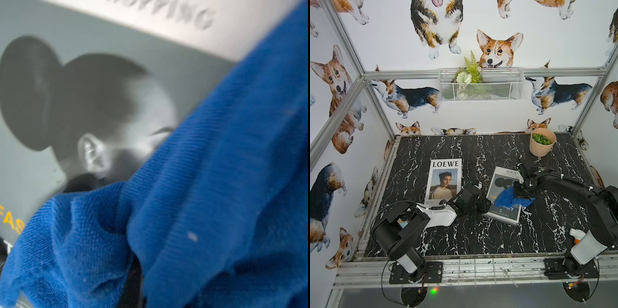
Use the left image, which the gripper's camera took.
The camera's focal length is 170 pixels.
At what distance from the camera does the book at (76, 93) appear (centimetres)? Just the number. 8.8
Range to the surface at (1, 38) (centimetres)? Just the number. 9.6
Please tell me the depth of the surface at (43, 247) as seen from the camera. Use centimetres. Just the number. 9.7
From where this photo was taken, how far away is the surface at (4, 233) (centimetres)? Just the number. 13.7
